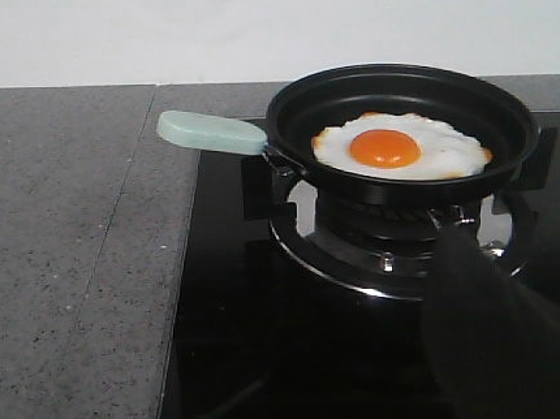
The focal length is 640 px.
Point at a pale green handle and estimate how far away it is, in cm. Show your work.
Position in the image: (188, 129)
Edge pixels: (158, 125), (266, 141)
Apparent size = sqrt((266 - 158)^2 + (141 - 125)^2) = 109 px
Real size ≈ 6.3 cm
Distance from the camera = focal length * real size / apparent size = 640 * 6.3 / 109 = 37.0 cm
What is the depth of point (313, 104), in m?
0.469
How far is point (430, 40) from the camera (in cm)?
67.7
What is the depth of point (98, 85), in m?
0.710
